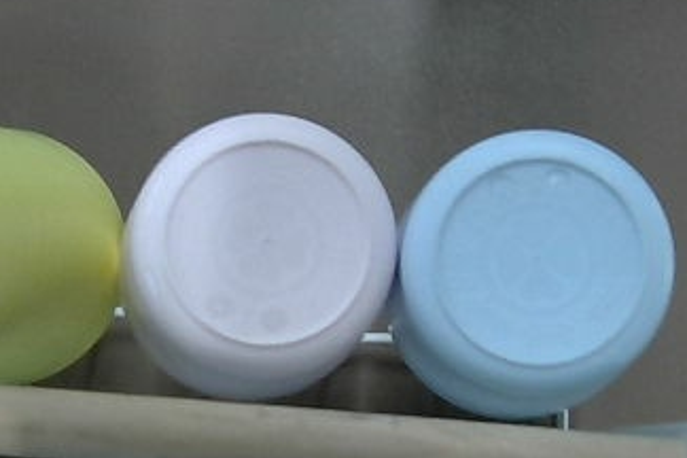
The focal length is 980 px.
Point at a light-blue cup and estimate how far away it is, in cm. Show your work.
Location: (533, 289)
Edge pixels: (400, 259), (672, 291)
Size in the image = √((672 − 400)² + (291 − 259)²) = 274 px
Real size ≈ 5.8 cm
Depth = focal length × real size ÷ size in the image = 980 × 5.8 ÷ 274 = 20.7 cm
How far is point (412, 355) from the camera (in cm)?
23.0
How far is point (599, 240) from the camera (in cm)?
20.7
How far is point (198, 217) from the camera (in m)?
0.209
